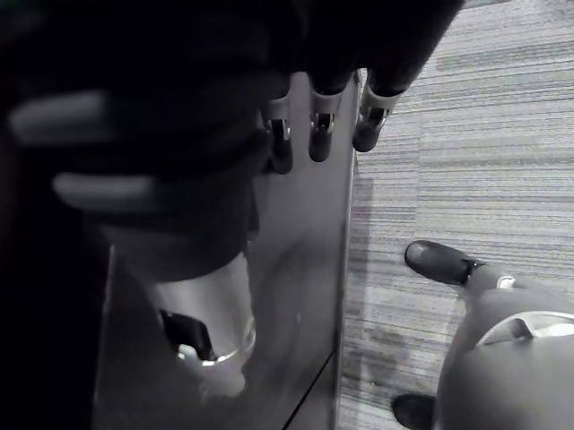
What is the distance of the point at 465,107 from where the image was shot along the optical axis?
529 mm

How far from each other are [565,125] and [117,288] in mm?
717

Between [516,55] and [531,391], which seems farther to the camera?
[516,55]

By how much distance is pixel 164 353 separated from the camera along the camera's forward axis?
7.5cm

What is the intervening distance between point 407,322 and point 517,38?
1.952 feet

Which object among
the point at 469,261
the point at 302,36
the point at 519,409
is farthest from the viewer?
the point at 469,261

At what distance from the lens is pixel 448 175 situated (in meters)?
0.533

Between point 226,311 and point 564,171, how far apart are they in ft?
2.188

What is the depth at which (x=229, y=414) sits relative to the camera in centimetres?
12.9

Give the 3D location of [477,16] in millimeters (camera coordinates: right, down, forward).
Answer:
(399, -419, 527)

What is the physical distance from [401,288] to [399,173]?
24.3 centimetres

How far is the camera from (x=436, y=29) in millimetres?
66

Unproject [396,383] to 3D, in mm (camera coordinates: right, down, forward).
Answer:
(239, 324, 542)

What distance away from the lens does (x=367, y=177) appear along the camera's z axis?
0.613 meters

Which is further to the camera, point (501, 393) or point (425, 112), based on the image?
point (425, 112)

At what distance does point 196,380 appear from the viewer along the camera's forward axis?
3.76 inches

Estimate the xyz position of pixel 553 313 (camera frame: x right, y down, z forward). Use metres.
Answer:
(0.209, 0.068, 0.199)

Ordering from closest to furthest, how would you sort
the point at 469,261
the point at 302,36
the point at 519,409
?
the point at 302,36 < the point at 519,409 < the point at 469,261

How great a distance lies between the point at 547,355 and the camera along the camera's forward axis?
0.589 feet

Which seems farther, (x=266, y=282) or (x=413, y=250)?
(x=413, y=250)

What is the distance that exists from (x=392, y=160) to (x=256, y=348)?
1.766 feet

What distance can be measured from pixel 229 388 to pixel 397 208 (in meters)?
0.562

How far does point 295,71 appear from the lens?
6.5 centimetres
